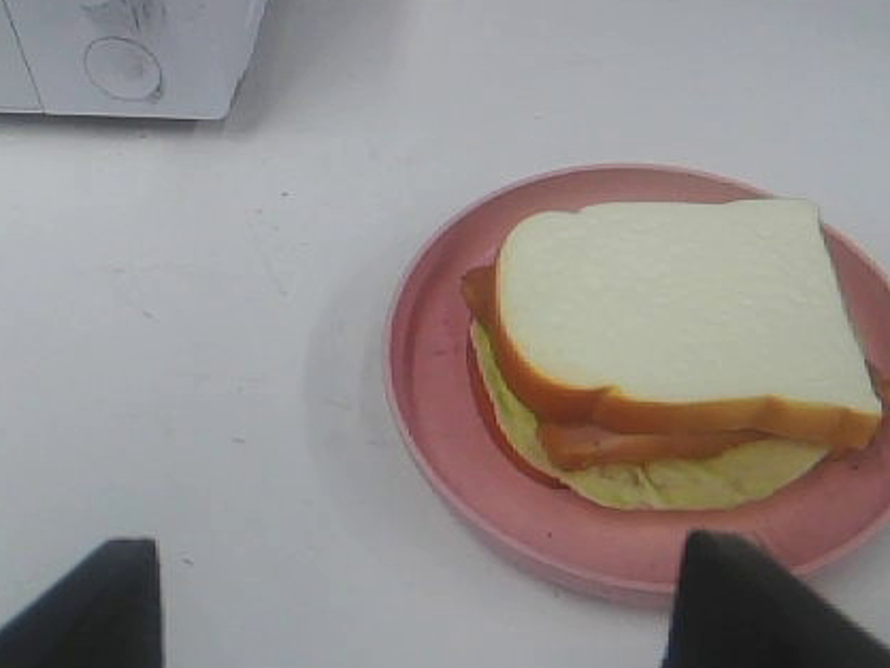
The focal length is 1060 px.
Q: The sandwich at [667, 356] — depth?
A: 38.4 cm
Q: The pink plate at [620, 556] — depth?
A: 38.4 cm
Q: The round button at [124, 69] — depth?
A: 50.5 cm
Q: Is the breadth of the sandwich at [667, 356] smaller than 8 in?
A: Yes
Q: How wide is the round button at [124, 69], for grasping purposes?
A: 3.5 cm
